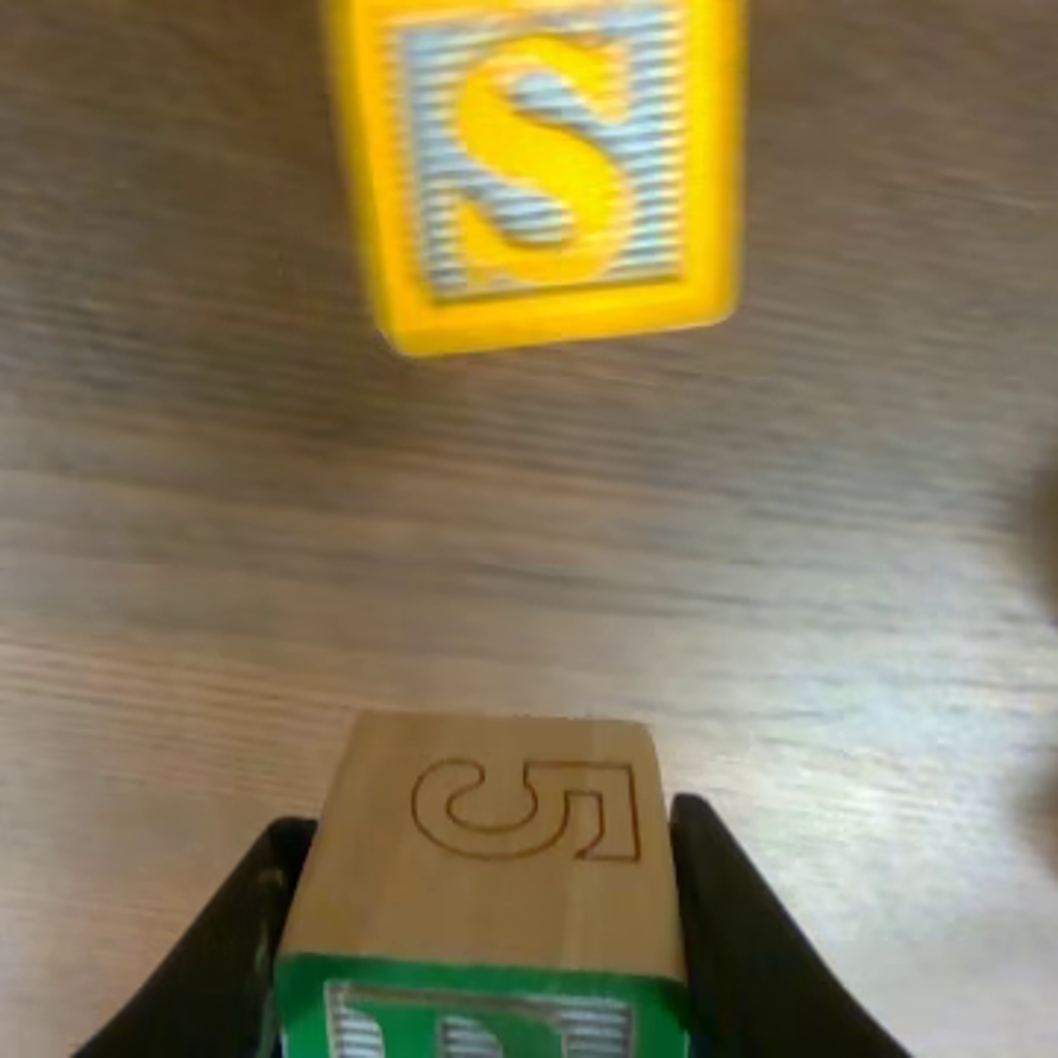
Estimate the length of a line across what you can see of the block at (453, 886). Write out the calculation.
Actual size: about 3.0 cm
Edge pixels: (301, 886), (674, 886)
Size in the image = 674 - 301 = 373 px
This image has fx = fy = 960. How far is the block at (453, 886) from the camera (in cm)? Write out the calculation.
Distance = focal length * actual size / size in the image = 960 * 3.0 / 373 = 7.7 cm
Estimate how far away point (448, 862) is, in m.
0.077
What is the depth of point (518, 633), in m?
0.133
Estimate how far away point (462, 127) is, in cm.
7.4
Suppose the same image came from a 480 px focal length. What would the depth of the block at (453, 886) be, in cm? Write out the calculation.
Distance = focal length * actual size / size in the image = 480 * 3.0 / 373 = 3.9 cm
